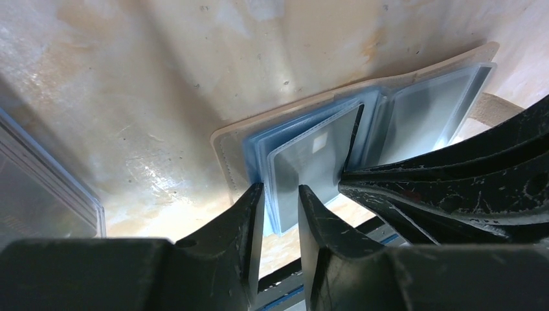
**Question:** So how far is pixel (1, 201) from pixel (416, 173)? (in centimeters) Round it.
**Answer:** approximately 16 centimeters

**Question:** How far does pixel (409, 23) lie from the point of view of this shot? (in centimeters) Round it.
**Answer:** approximately 12 centimeters

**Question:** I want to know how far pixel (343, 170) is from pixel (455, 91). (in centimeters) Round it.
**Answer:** approximately 8 centimeters

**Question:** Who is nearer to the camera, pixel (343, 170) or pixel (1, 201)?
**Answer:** pixel (1, 201)

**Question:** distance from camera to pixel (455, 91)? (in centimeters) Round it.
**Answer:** approximately 16 centimeters

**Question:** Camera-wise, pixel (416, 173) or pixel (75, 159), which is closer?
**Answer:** pixel (75, 159)

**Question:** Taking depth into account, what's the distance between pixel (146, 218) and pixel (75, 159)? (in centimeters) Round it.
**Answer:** approximately 5 centimeters

